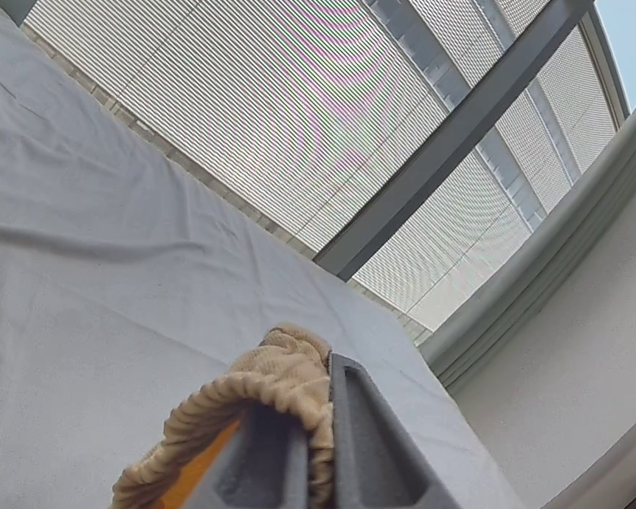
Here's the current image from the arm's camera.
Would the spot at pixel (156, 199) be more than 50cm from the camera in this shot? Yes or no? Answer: yes
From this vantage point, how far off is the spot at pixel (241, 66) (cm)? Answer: approximately 105.4cm
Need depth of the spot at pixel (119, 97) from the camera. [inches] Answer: approximately 38.7in
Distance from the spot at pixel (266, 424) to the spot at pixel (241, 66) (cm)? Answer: approximately 117.3cm
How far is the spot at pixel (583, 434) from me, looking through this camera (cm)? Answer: approximately 150.3cm
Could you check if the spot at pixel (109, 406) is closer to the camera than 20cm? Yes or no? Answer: no
